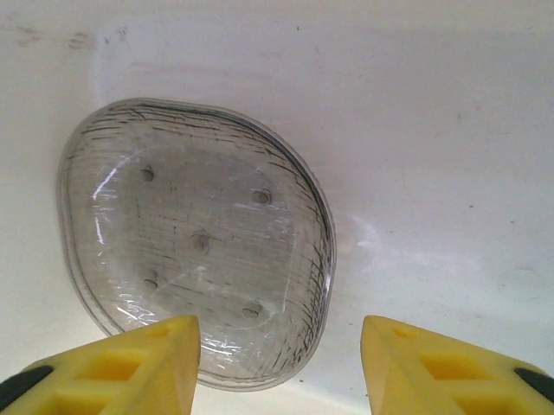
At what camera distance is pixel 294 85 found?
0.141m

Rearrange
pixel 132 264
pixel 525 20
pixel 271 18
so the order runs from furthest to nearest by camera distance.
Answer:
pixel 132 264 > pixel 271 18 > pixel 525 20

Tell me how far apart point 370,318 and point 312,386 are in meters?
0.130

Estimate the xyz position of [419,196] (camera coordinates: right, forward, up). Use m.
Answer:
(0.058, 0.141, 0.003)

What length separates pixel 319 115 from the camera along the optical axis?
142 millimetres

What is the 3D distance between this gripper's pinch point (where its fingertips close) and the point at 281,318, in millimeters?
82

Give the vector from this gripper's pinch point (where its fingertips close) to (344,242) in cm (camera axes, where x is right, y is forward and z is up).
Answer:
(3.0, 6.4, 1.8)

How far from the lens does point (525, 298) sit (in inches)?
5.51

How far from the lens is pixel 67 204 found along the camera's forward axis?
17.4 centimetres

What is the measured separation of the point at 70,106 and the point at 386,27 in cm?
15.2

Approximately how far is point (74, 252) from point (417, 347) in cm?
18.2

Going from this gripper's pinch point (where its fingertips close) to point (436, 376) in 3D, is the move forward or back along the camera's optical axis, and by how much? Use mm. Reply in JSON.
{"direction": "back", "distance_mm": 21}

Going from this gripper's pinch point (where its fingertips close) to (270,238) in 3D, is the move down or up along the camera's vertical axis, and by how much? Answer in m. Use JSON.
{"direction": "up", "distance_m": 0.019}

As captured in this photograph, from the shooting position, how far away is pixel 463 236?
0.459ft

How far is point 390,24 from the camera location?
124 mm

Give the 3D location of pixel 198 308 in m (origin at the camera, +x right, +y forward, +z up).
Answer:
(-0.045, 0.187, -0.057)

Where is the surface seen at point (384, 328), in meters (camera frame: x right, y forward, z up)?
(0.025, 0.081, -0.030)

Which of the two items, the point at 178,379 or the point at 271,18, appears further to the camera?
the point at 271,18

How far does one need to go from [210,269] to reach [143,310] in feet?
0.163

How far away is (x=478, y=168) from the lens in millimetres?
130

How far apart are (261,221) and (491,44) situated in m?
0.114

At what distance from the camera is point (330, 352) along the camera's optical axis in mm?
182

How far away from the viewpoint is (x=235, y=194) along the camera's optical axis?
16.2 cm

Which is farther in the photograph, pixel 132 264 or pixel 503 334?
pixel 132 264

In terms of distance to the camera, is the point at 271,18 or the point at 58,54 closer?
the point at 271,18

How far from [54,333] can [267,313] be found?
11.7cm

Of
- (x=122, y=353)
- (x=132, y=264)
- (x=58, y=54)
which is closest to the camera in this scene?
(x=122, y=353)
